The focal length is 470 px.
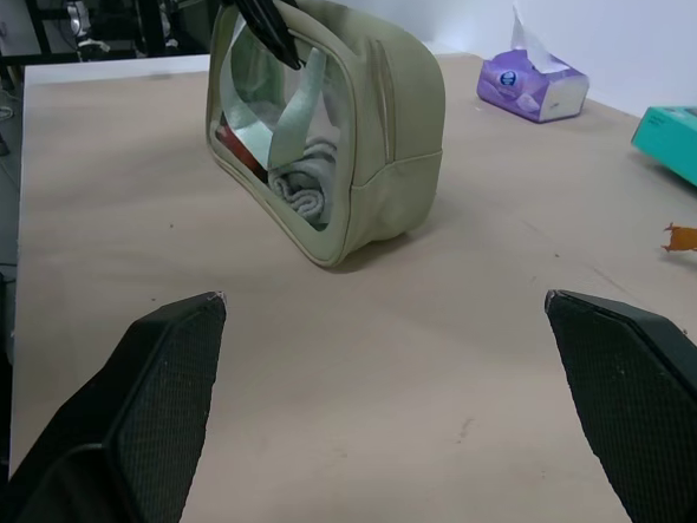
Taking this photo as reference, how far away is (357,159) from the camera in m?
0.291

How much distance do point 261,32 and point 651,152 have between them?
417 mm

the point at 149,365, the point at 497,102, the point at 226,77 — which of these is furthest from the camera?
the point at 497,102

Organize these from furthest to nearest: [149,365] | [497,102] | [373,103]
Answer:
[497,102] → [373,103] → [149,365]

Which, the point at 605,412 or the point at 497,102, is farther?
the point at 497,102

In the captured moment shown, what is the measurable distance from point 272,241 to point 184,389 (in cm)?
29.3

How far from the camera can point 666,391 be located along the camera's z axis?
0.215 feet

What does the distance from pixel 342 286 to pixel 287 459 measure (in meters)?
0.131

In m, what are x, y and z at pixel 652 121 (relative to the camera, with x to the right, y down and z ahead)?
(0.317, -0.147, 0.488)

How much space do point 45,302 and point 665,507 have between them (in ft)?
1.097

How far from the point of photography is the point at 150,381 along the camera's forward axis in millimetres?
64

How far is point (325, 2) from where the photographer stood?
13.26 inches

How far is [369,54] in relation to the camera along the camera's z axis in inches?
11.12

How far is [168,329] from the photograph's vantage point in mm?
73

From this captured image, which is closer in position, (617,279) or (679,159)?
(617,279)

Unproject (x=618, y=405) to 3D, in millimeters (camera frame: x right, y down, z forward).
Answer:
(44, 23, 76)

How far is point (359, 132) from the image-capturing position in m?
0.284

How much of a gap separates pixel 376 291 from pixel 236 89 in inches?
9.12

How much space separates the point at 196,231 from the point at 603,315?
0.334 m

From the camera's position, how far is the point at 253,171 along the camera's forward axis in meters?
0.403

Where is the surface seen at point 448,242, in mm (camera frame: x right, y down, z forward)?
(78, -15, 369)

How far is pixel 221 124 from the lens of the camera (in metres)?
0.449
